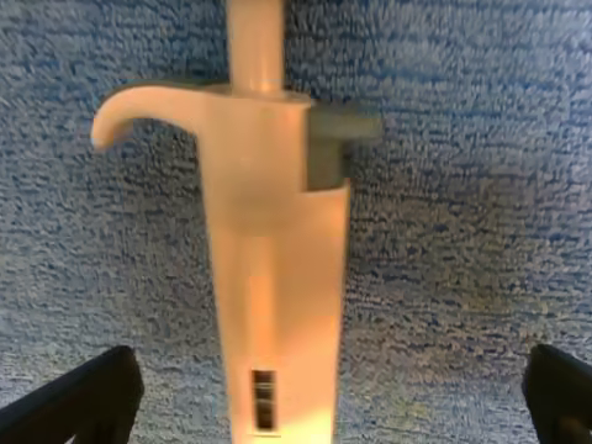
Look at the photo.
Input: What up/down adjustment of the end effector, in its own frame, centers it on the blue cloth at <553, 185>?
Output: Up 1.5 inches.
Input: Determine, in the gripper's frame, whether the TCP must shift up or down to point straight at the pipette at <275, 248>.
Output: Up.
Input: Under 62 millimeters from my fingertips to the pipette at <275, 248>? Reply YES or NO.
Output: YES.
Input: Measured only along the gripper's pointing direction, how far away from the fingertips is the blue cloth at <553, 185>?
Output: ~1.1 inches.
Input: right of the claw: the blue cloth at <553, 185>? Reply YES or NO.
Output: YES.
